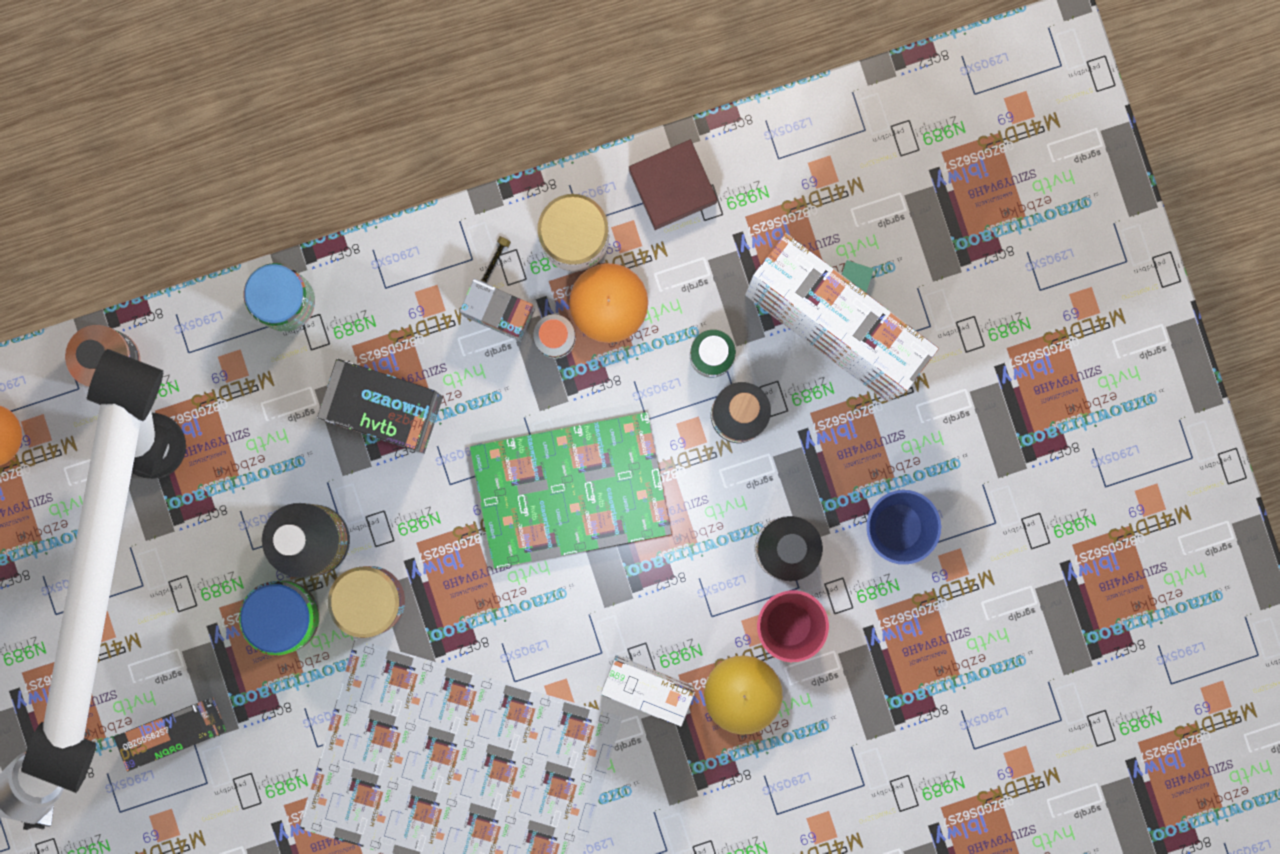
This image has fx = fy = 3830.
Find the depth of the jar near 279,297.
about 3.95m
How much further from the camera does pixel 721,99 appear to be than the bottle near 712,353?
about 0.76m
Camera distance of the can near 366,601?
about 3.97m
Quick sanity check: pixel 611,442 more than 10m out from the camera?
nope
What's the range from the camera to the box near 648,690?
about 3.89m
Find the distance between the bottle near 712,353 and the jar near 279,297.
about 0.45m
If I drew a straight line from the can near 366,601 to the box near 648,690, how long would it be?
about 0.31m
